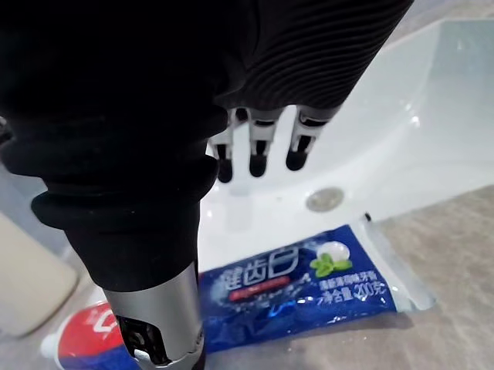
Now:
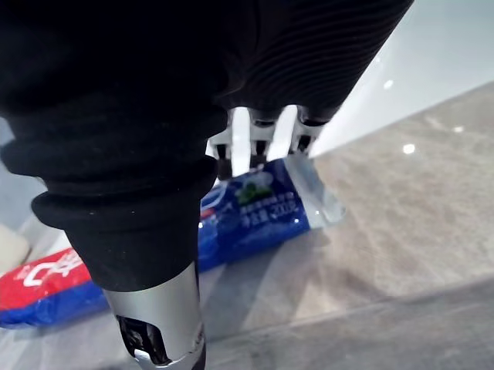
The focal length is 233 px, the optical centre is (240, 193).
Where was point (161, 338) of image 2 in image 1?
on the gripper
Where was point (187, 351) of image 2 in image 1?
on the gripper
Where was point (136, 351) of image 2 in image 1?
on the gripper
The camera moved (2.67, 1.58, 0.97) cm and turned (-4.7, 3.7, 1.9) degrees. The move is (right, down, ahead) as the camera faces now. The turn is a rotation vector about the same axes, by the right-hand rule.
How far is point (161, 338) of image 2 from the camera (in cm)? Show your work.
In image 1: it moves with the camera, so can't triangulate
Depth by eye ≈ 7.0 cm
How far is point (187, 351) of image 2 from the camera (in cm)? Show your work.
In image 1: it moves with the camera, so can't triangulate
Depth by eye ≈ 7.8 cm
